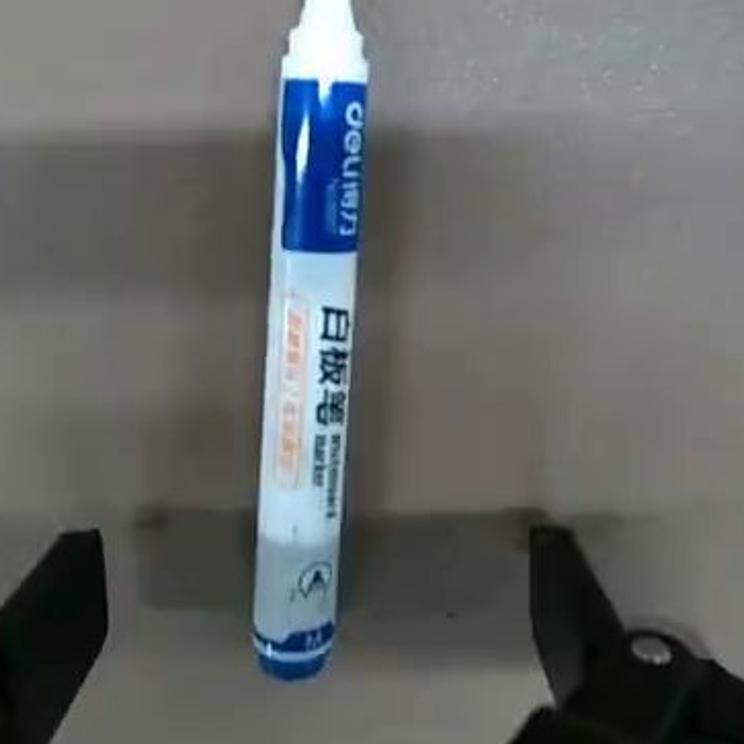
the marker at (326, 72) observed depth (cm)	12.9
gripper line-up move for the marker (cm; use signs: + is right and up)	0.2, 8.8
